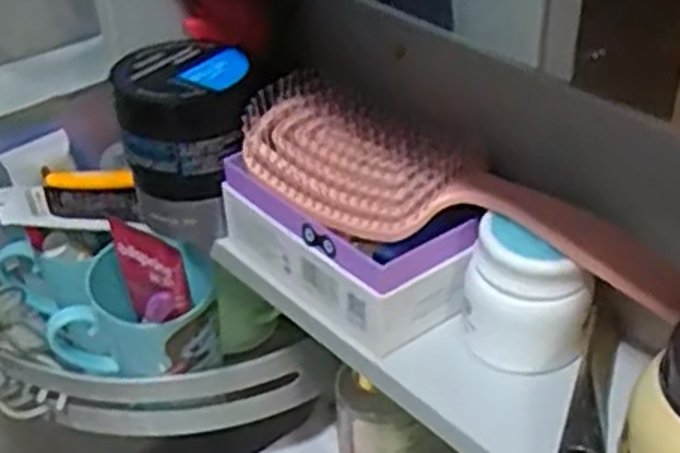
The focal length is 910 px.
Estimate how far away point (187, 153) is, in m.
0.449
